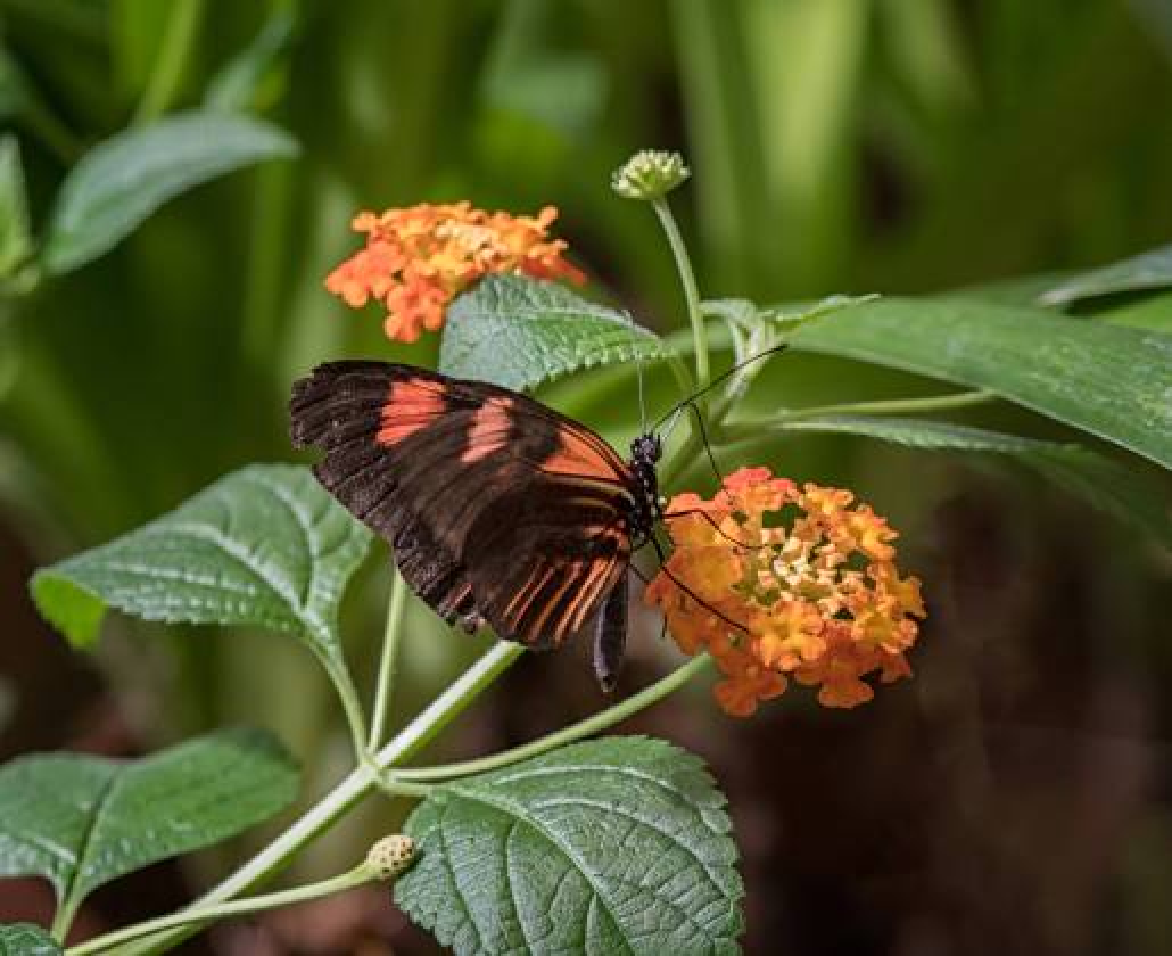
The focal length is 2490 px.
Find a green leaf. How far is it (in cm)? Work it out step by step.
Position in the image: (221, 563)
Opposite edges: (32, 595), (369, 538)
Apparent span = √((369 − 32)² + (595 − 538)²) = 342 px
Physical span ≈ 4.3 cm
Depth = focal length × physical span / apparent span = 2490 × 4.3 / 342 = 31.3 cm
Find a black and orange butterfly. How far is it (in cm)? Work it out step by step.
Position in the image: (485, 497)
Opposite edges: (299, 383), (626, 588)
Apparent span = √((626 − 299)² + (588 − 383)²) = 386 px
Physical span ≈ 4.1 cm
Depth = focal length × physical span / apparent span = 2490 × 4.1 / 386 = 26.4 cm
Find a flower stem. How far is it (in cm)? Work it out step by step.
Position in the image: (560, 734)
Opposite edges: (392, 781), (711, 663)
Apparent span = √((711 − 392)² + (781 − 663)²) = 340 px
Physical span ≈ 3.8 cm
Depth = focal length × physical span / apparent span = 2490 × 3.8 / 340 = 27.8 cm
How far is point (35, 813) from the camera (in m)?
0.319
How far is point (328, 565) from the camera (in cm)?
31.4
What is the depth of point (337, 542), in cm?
31.6
